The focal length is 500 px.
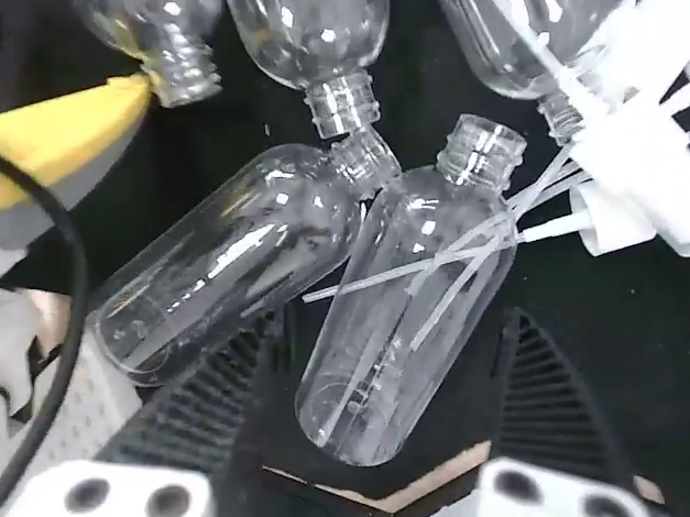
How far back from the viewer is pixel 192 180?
177 mm

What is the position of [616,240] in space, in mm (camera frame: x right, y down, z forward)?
(79, -5, 148)

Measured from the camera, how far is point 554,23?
0.13m

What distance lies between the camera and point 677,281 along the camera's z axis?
16.4 centimetres

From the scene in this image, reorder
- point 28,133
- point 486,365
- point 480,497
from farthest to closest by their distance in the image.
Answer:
point 486,365 > point 28,133 > point 480,497

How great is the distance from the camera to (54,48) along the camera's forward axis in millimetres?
166

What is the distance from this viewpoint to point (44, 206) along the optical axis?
12.2cm

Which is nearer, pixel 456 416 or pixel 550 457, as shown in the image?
pixel 550 457

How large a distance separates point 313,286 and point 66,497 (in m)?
0.12

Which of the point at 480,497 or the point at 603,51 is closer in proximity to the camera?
the point at 480,497

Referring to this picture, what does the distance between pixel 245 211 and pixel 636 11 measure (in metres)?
0.12

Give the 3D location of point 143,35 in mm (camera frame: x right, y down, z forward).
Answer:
(-57, -63, 140)

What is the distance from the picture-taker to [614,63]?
132mm

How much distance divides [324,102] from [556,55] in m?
0.06

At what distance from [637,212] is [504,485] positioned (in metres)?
0.10

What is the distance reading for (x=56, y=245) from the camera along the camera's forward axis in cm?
19.4

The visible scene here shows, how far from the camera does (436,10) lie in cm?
14.8

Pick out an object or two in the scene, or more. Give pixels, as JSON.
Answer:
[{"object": "uncapped bottle", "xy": [414, 312]}]
